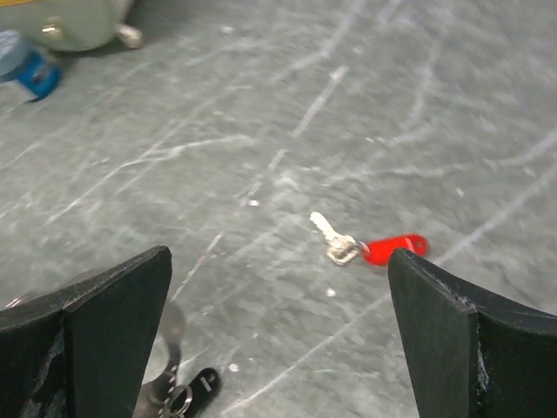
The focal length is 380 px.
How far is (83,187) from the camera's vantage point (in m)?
0.434

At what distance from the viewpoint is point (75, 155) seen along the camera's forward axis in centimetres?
46.4

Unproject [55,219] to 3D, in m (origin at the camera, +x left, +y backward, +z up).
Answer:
(0.247, -0.426, -0.012)

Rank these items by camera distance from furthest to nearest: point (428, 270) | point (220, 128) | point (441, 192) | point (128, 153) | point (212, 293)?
point (128, 153), point (220, 128), point (212, 293), point (441, 192), point (428, 270)

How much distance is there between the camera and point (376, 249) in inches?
11.54

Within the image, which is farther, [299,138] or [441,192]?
[299,138]

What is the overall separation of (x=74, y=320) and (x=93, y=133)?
0.442 metres

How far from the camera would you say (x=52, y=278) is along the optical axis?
39.0 cm

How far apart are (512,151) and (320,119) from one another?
171 millimetres

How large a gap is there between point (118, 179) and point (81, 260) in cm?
9.4

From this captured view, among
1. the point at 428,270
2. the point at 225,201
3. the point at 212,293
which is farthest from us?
the point at 225,201

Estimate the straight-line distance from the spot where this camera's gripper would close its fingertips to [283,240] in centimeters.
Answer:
17.9

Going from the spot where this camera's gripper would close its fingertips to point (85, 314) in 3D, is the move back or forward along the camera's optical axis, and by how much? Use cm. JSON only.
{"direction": "back", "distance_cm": 5.9}

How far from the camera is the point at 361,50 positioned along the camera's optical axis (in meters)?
0.397

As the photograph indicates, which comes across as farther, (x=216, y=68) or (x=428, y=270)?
(x=216, y=68)

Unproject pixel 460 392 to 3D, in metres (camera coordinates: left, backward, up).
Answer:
(-0.041, -0.083, -0.041)

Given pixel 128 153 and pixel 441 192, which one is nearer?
pixel 441 192

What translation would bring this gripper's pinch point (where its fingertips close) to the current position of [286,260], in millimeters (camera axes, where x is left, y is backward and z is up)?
(-7, -169, -26)

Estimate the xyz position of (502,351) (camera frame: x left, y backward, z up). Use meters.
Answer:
(-0.040, -0.066, -0.026)

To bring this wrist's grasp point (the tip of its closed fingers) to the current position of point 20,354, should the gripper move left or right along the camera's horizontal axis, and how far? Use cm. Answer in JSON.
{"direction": "left", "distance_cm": 4.7}

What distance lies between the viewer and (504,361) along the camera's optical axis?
66mm

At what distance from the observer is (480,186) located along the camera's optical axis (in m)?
0.295

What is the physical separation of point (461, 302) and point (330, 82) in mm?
342

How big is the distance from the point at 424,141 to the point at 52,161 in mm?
430

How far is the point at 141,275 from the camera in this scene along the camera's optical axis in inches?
4.80

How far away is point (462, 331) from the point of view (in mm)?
81

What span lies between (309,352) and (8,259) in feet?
1.154
